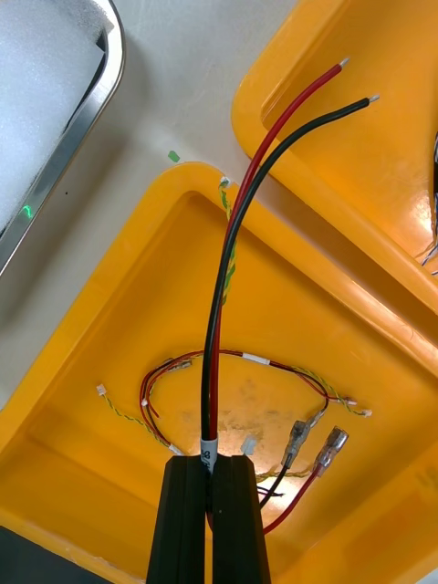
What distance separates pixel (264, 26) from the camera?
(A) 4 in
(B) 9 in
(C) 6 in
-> B
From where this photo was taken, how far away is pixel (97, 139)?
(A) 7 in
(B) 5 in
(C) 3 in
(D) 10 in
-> D
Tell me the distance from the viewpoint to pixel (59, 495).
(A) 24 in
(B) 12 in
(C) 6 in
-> B
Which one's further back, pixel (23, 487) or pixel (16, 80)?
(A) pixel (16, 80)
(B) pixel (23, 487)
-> B
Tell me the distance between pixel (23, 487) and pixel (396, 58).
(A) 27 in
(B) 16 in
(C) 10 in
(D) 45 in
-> B
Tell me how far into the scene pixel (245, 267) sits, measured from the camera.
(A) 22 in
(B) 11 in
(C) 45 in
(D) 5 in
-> B
